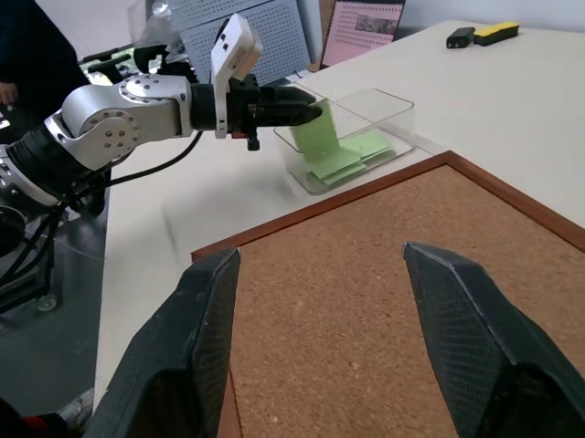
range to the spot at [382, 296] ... 25.8 cm
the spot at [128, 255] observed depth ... 39.6 cm
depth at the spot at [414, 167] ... 37.1 cm
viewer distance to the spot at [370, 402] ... 20.4 cm
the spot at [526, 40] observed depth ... 59.4 cm
